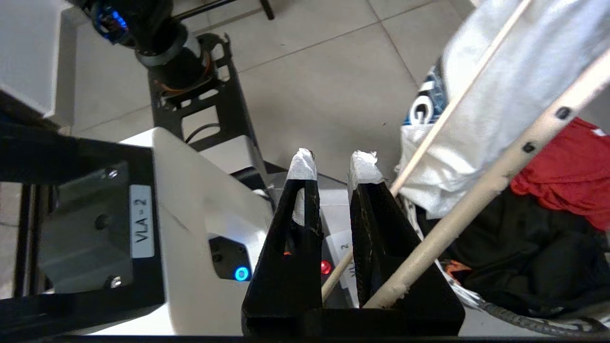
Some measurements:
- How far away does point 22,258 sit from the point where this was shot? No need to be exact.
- 101 centimeters
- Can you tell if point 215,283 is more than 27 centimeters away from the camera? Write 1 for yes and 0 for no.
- 0
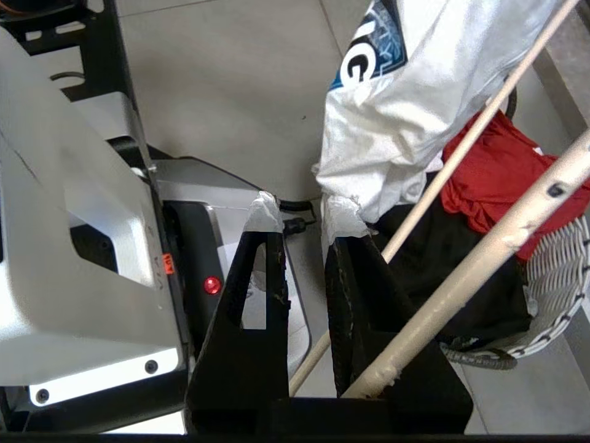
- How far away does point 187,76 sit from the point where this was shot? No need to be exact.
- 97 centimeters
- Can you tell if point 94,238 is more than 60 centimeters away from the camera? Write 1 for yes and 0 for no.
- 0
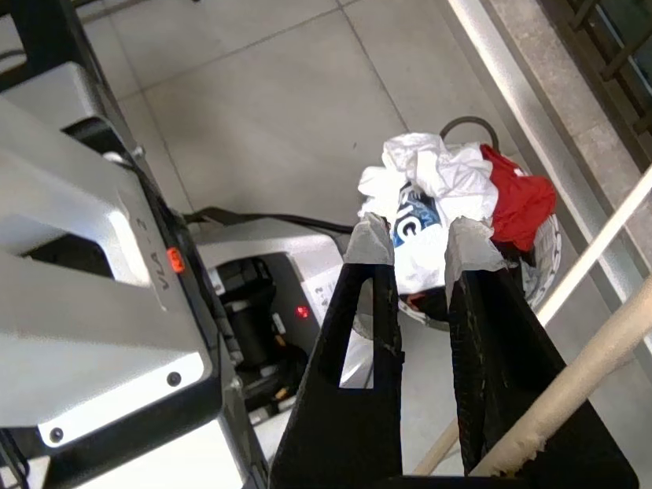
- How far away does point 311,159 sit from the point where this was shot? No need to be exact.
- 137 centimeters
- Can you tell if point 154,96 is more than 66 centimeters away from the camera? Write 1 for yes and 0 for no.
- 1
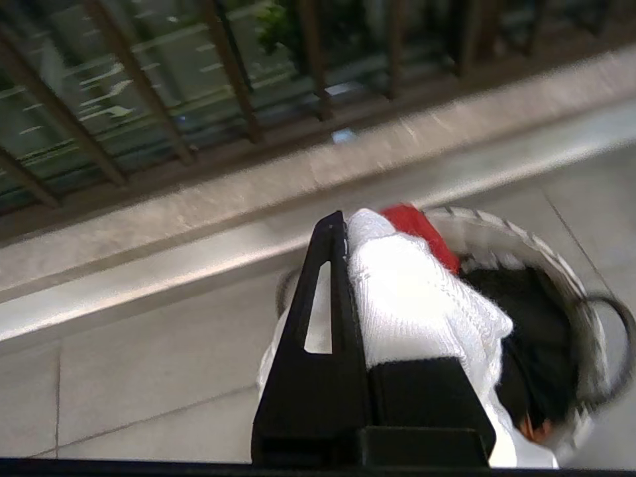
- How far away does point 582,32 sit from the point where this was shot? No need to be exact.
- 78 centimeters
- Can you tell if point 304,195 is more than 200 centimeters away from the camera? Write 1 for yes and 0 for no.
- 0
